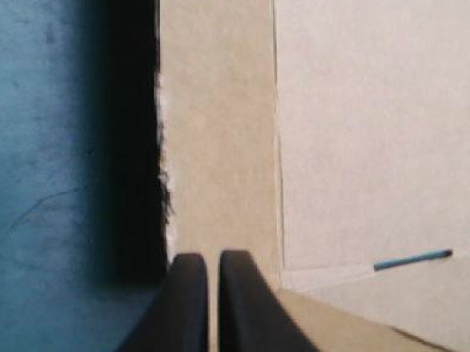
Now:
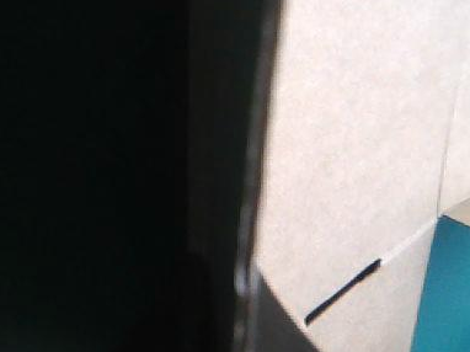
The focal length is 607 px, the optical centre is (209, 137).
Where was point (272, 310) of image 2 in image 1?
on the gripper
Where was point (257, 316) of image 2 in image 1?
on the gripper
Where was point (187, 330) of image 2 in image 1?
on the gripper
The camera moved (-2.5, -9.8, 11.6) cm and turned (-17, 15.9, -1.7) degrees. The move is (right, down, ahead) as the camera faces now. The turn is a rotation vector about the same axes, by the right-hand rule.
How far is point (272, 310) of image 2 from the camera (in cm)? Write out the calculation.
Same point in image 1: it moves with the camera, so can't triangulate
Depth: about 9.2 cm
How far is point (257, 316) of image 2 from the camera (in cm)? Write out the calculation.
Same point in image 1: it moves with the camera, so can't triangulate
Depth: about 9.0 cm
